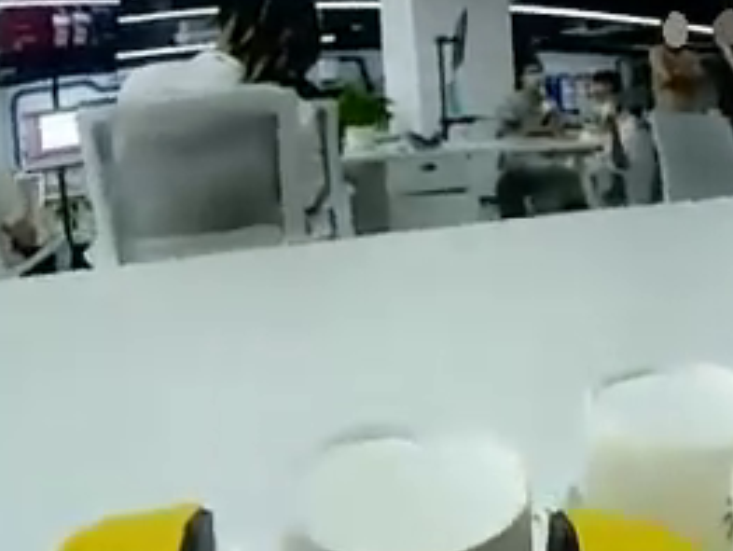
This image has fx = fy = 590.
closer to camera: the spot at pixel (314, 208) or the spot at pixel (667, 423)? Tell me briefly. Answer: the spot at pixel (667, 423)
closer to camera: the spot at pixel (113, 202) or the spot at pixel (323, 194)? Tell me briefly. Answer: the spot at pixel (113, 202)
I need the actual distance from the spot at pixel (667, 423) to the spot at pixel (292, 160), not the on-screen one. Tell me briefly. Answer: Best guess: 104.4 cm.
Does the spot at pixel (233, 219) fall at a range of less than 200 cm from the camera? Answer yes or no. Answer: yes
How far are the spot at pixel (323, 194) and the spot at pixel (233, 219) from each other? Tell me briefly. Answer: Around 27.7 cm.
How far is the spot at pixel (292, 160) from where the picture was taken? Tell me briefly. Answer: Approximately 112.0 cm.
